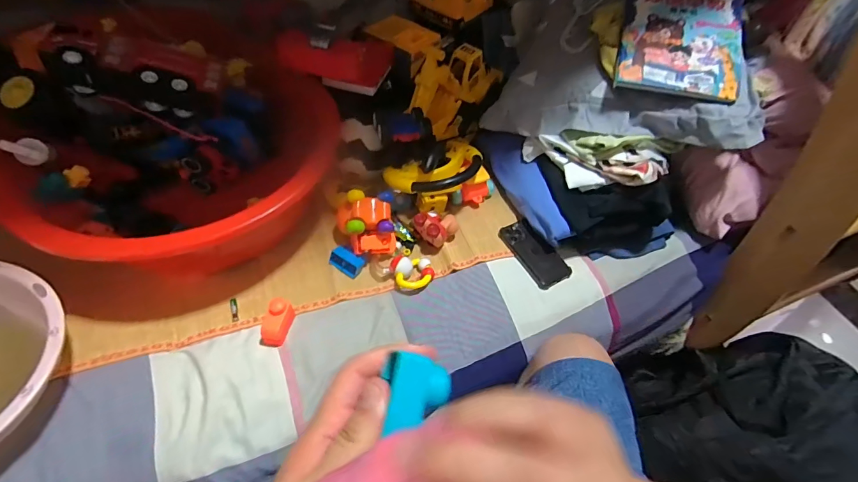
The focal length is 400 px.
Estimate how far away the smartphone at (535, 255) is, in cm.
75.4
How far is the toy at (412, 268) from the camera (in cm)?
70.5
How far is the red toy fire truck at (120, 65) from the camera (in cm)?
72.2
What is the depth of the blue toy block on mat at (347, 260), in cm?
71.5
